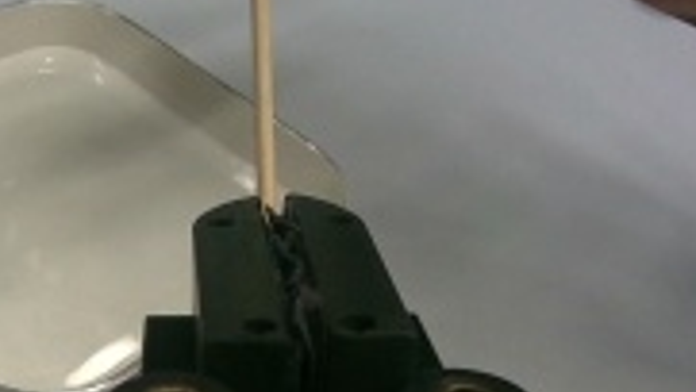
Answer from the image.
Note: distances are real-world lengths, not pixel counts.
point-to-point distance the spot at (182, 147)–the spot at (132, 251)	5.8 cm
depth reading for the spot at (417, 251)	30.1 cm
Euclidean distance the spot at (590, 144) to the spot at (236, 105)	17.5 cm
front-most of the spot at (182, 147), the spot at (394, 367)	The spot at (394, 367)
